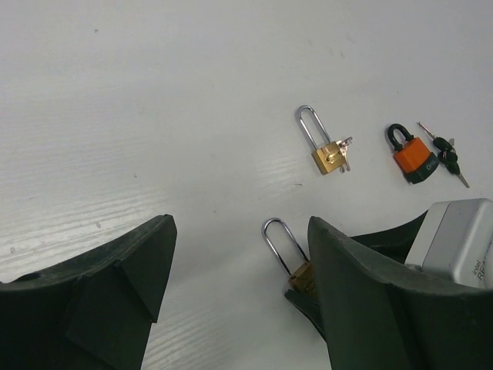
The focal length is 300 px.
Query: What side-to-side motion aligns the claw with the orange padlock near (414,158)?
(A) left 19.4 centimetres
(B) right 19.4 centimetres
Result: (B)
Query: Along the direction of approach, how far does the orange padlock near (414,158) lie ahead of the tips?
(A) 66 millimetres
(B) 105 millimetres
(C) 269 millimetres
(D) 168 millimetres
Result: (D)
